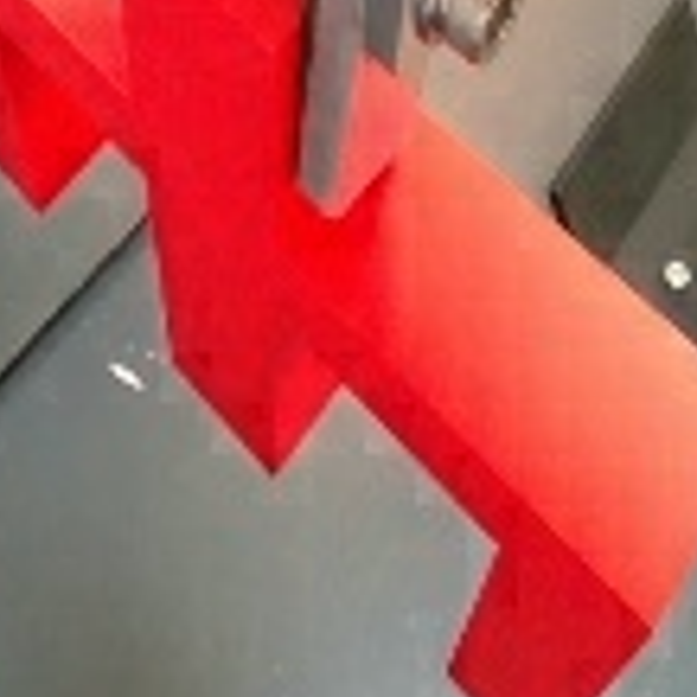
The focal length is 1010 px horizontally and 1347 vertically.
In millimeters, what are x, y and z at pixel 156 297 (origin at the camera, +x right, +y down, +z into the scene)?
(-88, -18, 452)

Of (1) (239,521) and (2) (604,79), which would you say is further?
(2) (604,79)

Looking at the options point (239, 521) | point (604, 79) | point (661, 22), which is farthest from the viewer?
point (604, 79)

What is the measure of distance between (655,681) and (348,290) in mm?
277

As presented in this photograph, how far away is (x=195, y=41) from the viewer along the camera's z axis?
5.55 inches

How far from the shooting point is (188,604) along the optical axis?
15.41 inches

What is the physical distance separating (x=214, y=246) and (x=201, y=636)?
23.4cm

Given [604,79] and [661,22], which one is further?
[604,79]

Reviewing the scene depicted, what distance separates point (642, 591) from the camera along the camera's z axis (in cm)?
14.4

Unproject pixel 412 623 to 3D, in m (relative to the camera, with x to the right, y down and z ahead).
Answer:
(0.023, 0.078, 0.395)

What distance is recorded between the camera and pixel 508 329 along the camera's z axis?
0.16 meters

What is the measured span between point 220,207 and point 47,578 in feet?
0.86

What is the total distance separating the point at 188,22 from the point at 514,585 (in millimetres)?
83

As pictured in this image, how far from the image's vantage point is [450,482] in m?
0.16

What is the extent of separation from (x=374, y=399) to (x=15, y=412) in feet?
0.98

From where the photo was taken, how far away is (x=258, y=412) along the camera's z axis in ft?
0.68

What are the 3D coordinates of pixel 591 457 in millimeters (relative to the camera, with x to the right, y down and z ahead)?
(34, 11, 151)

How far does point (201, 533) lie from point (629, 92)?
0.24m

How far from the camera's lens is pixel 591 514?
5.81 inches

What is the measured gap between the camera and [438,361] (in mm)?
154

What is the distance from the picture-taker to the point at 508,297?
0.520 ft

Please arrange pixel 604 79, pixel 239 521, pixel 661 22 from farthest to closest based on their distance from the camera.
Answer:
pixel 604 79 → pixel 661 22 → pixel 239 521
